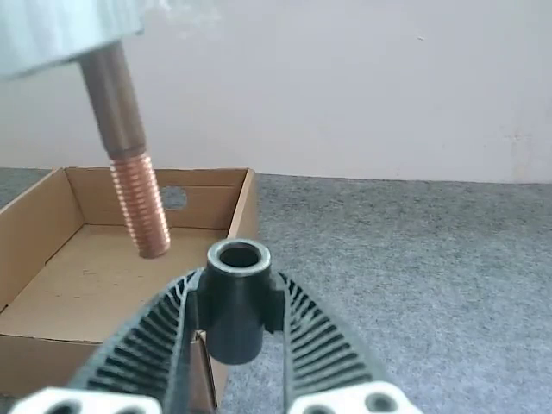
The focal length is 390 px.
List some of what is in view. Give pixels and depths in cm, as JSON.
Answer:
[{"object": "sleeve", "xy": [237, 302], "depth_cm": 11.0}]

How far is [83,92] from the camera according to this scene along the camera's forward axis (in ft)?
1.428

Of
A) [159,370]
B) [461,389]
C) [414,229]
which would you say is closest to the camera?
[159,370]

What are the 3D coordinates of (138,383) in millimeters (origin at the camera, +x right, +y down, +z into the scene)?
(-30, 36, 81)

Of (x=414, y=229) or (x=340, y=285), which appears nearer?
(x=340, y=285)

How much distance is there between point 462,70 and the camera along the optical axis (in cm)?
37.9

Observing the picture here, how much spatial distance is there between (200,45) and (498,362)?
0.373 metres

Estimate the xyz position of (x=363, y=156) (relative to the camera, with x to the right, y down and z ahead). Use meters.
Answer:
(0.090, -0.057, 0.437)

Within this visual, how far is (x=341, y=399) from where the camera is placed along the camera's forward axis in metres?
0.074

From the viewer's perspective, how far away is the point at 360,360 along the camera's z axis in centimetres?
8.7

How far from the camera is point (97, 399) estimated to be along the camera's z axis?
0.070m

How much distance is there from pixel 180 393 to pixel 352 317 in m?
0.212

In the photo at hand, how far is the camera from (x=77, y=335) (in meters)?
0.284

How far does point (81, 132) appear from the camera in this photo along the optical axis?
46.2cm

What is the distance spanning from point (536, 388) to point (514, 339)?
0.120 feet

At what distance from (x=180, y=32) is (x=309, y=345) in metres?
0.377

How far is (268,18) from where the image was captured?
0.374 m

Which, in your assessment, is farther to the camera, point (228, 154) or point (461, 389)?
point (228, 154)
